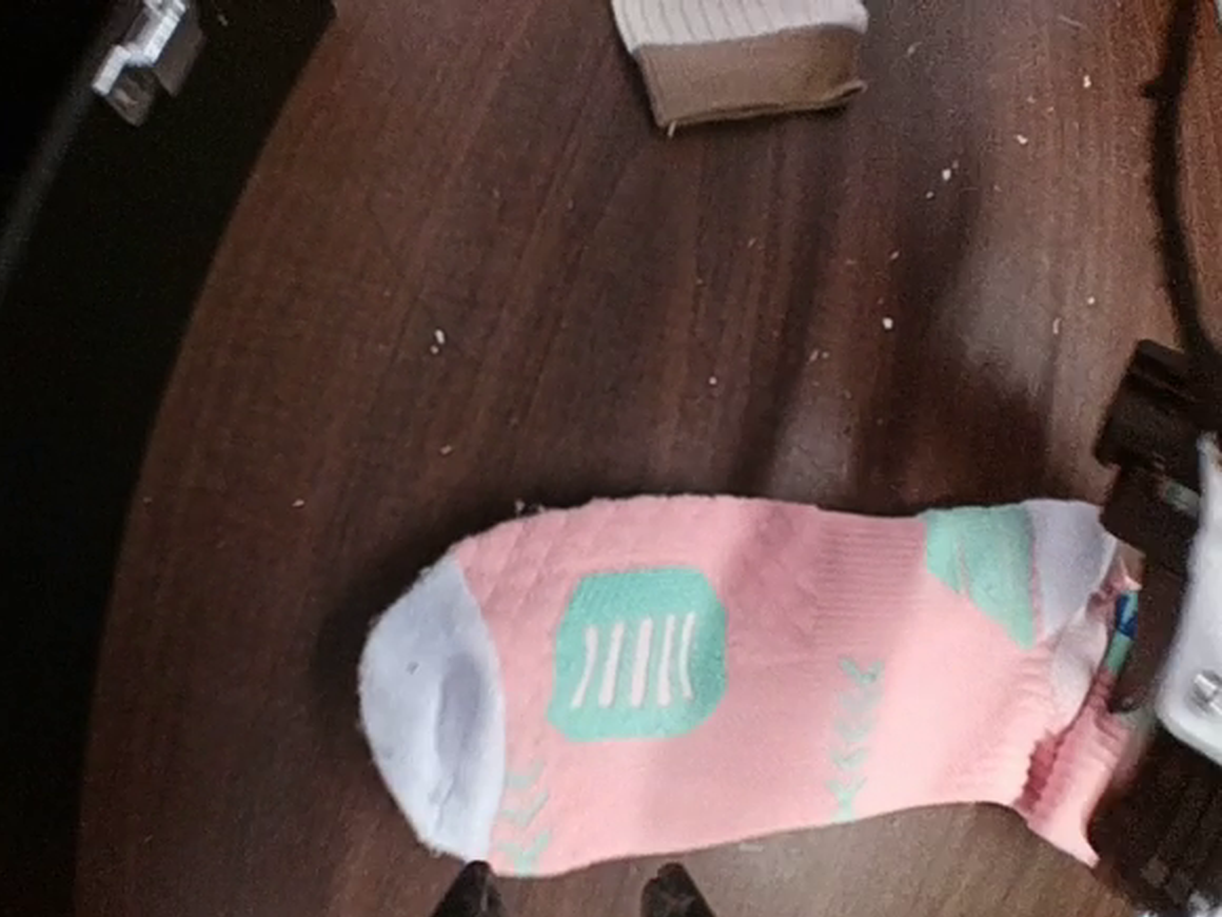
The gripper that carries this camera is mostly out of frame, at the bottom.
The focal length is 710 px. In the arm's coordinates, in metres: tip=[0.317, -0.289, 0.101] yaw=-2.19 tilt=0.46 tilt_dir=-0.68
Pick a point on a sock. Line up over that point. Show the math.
Sock: at (635, 675)
Going straight down, the gripper lands at: (564, 764)
Offset right in the picture ≈ 0.016 m
Offset up in the picture ≈ 0.021 m
Picture right, in the arm's axes = (cos(yaw), sin(yaw)) = (cos(-2.19), sin(-2.19)) = (-0.580, -0.814)
Picture up, in the arm's axes = (-sin(yaw), cos(yaw)) = (0.814, -0.580)
Move = offset right × picture right + offset up × picture up = 0.016 × (-0.580, -0.814) + 0.021 × (0.814, -0.580) = (0.008, -0.025) m
New position = tip + move = (0.317, -0.289) + (0.008, -0.025) = (0.325, -0.314) m
Distance to move = √(0.008² + (-0.025)²) = 0.026 m
Lined up to begin with (within 0.02 m)? 0.026 ≥ 0.02, so no
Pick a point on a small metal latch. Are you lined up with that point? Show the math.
Small metal latch: at (156, 51)
Going straight down, the gripper lands at: (564, 764)
Offset right in the picture ≈ -0.083 m
Offset up in the picture ≈ 0.146 m
Picture right, in the arm's axes = (cos(yaw), sin(yaw)) = (cos(-2.19), sin(-2.19)) = (-0.580, -0.814)
Picture up, in the arm's axes = (-sin(yaw), cos(yaw)) = (0.814, -0.580)
Move = offset right × picture right + offset up × picture up = -0.083 × (-0.580, -0.814) + 0.146 × (0.814, -0.580) = (0.167, -0.017) m
New position = tip + move = (0.317, -0.289) + (0.167, -0.017) = (0.484, -0.306) m
Distance to move = √(0.167² + (-0.017)²) = 0.168 m
Lined up (within 0.02 m)? 0.168 ≥ 0.02, so no
